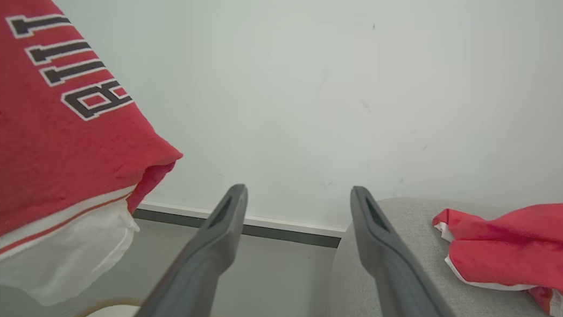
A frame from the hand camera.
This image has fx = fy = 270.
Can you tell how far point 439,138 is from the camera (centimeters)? 60.0 centimeters
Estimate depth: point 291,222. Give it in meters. 0.764 meters
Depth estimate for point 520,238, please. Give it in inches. 8.9 inches
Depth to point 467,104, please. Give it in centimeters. 56.0 centimeters
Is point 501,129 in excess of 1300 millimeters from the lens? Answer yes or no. no
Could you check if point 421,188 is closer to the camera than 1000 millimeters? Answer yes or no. yes
